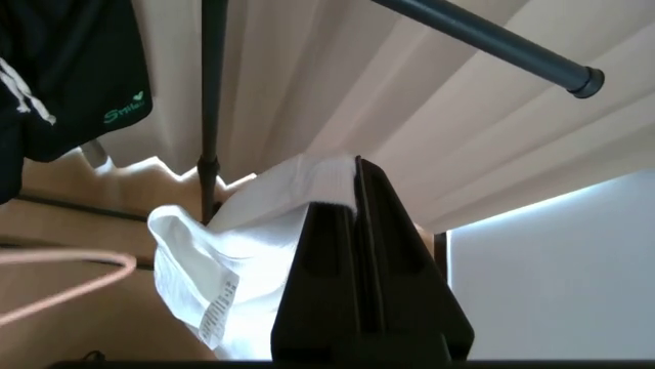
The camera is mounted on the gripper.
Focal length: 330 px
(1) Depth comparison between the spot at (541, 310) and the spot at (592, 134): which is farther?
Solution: spot at (541, 310)
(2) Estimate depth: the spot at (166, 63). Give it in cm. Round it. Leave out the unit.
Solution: 73
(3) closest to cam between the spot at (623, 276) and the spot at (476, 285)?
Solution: spot at (623, 276)
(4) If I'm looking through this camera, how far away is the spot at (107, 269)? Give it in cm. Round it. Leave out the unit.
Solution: 112
